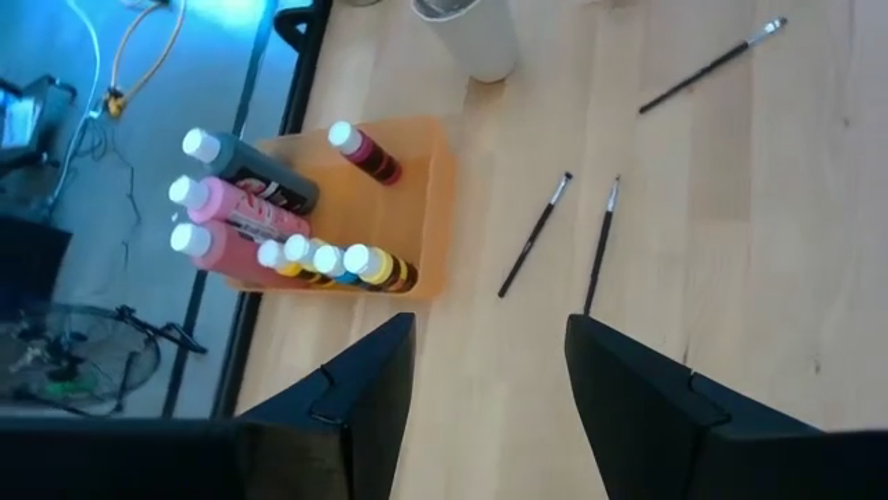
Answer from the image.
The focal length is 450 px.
1. To get my fingers lined up with the orange tray near (393, 217), which way and how far do I move sideways? Answer in millimeters.
Left by 75 mm.
2. Is the gripper going to be short of the orange tray near (393, 217) even after moving 300 mm in the direction it points? Yes or no?
Yes.
